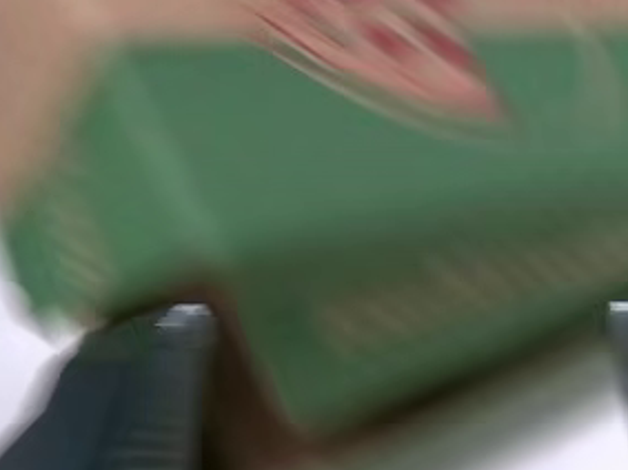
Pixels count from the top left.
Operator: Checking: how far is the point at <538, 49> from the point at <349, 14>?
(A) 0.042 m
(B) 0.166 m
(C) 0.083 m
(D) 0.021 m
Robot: A
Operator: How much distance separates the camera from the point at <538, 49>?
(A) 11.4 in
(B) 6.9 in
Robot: B
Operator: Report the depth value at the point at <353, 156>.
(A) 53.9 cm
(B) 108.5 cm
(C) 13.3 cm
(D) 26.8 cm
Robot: C
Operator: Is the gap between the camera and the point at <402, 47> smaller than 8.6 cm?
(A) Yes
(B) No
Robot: B
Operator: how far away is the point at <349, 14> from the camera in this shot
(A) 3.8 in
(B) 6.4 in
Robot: B
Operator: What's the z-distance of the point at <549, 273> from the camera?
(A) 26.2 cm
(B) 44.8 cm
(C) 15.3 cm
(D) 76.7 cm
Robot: C
